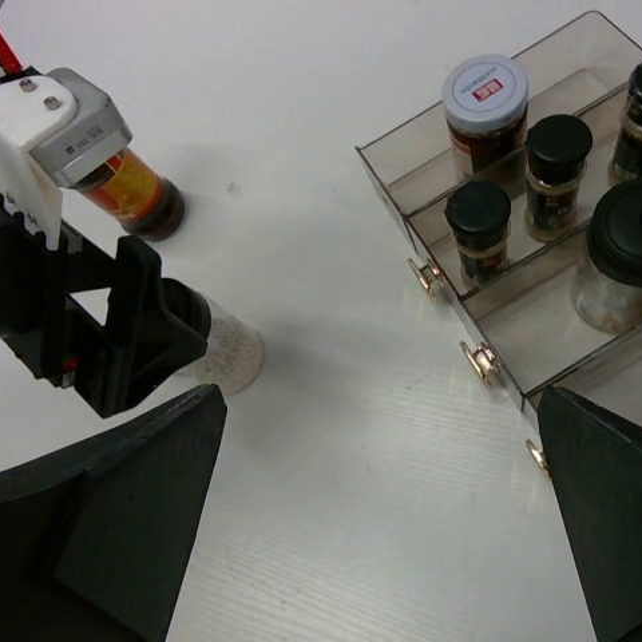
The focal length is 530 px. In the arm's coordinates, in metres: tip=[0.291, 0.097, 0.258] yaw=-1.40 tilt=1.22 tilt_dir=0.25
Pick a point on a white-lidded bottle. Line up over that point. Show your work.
White-lidded bottle: at (486, 102)
Where the gripper would land: (463, 467)
Offset right in the picture ≈ 0.040 m
Offset up in the picture ≈ 0.239 m
Picture right, in the arm's axes = (cos(yaw), sin(yaw)) = (cos(-1.40), sin(-1.40)) = (0.170, -0.985)
Picture up, in the arm's axes = (-sin(yaw), cos(yaw)) = (0.985, 0.170)
Move = offset right · picture right + offset up · picture up = 0.040 · (0.170, -0.985) + 0.239 · (0.985, 0.170) = (0.242, 0.001) m
Target = tip + move = (0.291, 0.097) + (0.242, 0.001) = (0.533, 0.098) m
Distance to move = √(0.242² + 0.001²) = 0.242 m
Lined up before moving (within 0.02 m)? 0.242 ≥ 0.02, so no
